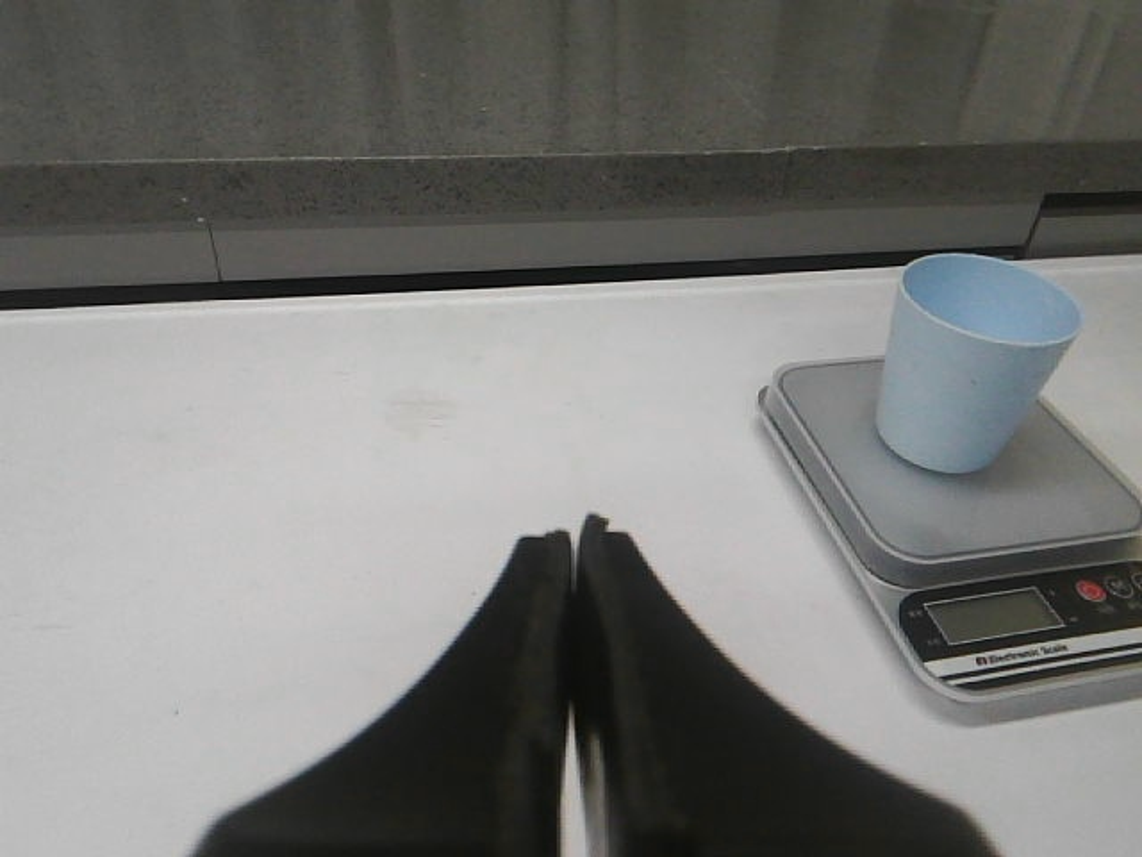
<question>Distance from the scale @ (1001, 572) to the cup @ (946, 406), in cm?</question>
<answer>It's about 7.6 centimetres.</answer>
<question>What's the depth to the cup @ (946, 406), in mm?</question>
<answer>Somewhere near 388 millimetres.</answer>
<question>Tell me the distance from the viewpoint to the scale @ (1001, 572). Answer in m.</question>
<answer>The camera is 0.385 metres from the scale @ (1001, 572).</answer>
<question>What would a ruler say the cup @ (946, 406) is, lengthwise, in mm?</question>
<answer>Probably 100 millimetres.</answer>
